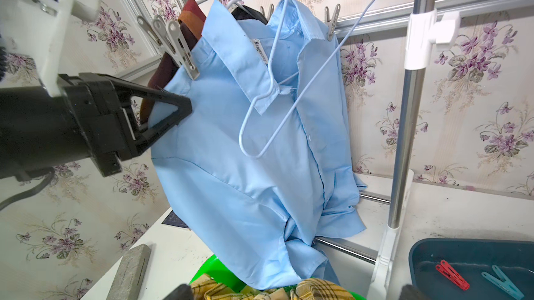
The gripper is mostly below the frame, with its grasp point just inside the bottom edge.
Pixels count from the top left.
Robot self-check: advance 34 cm in gripper direction; still short of the red clothespin located at (445, 268)?
A: No
B: Yes
A: No

Is the target, the red clothespin located at (445, 268), left or right of where the fingers are?
A: right
B: left
A: right

